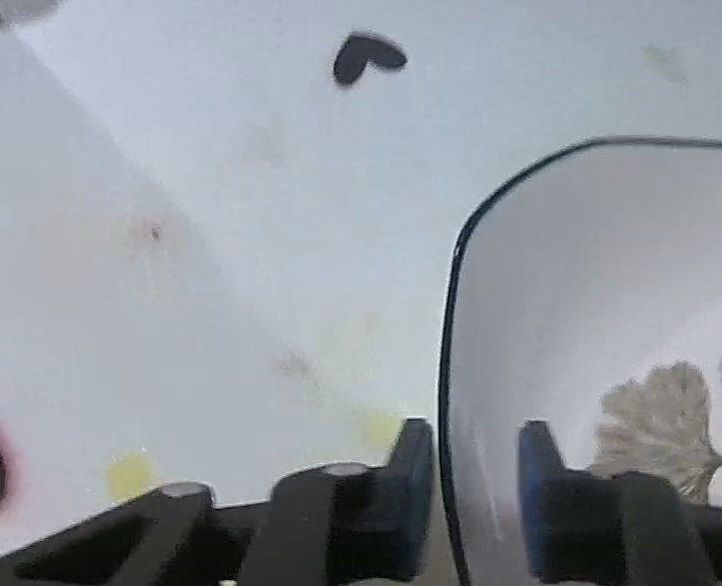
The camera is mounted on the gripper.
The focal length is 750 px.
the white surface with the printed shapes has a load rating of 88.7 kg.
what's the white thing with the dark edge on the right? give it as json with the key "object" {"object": "bowl"}
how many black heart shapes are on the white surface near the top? just one
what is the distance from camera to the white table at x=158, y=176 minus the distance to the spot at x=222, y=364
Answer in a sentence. From the camera, the white table at x=158, y=176 is more distant than the spot at x=222, y=364 by 35mm.
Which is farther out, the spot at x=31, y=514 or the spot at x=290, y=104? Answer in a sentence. Comparing the spot at x=31, y=514 with the spot at x=290, y=104, the object at greater depth is the spot at x=290, y=104.
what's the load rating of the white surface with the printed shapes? it's rated for a load of 88.7 kg.
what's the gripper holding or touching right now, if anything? its fingers are open on either side of the bowl's rim, and it doesn't look like it's gripping it yet.
